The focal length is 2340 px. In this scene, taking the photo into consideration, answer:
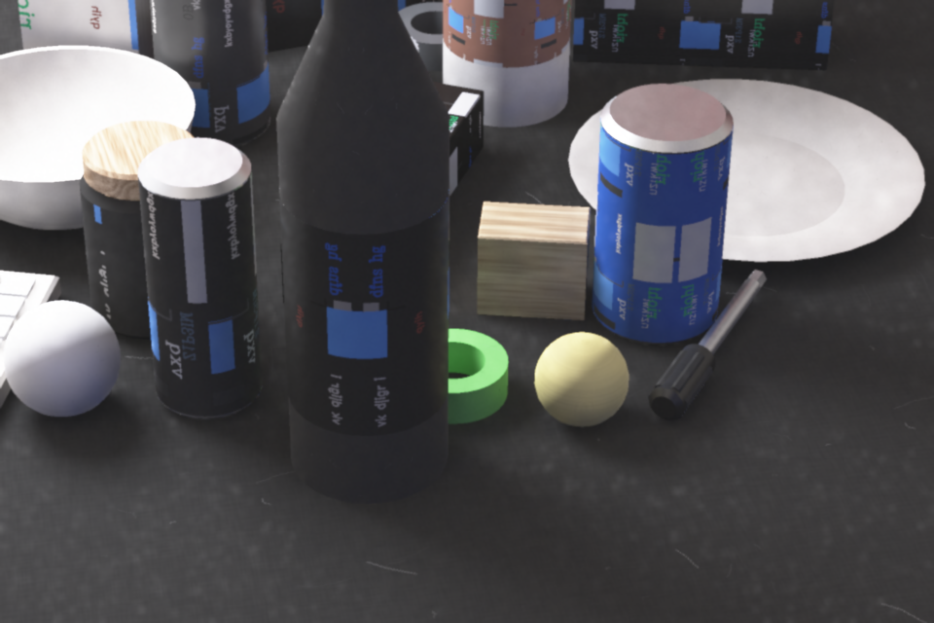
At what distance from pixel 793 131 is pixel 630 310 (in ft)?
0.781

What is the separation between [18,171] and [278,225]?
15.9 centimetres

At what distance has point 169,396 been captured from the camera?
45.26 inches

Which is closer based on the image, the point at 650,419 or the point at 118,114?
the point at 650,419

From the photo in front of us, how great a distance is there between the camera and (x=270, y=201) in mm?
1324

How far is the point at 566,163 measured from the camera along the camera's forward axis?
1.362 meters

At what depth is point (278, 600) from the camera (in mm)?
1045

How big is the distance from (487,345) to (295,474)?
125 millimetres

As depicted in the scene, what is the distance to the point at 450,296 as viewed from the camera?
1.246 meters

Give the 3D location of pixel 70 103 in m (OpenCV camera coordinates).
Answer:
(-0.231, -0.121, 1.361)

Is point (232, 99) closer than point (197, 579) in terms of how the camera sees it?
No

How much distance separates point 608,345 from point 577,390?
3.0 cm

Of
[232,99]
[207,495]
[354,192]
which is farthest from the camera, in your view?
[232,99]

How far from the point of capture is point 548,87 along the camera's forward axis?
139.1cm

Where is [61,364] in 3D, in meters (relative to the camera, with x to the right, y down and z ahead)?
(-0.194, 0.025, 1.119)

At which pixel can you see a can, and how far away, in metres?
[661,213], 1.160 metres

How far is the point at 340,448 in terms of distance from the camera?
42.74 inches

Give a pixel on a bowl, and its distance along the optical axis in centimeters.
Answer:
(65, 116), 136.1 centimeters

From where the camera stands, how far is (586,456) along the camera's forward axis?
1133 mm
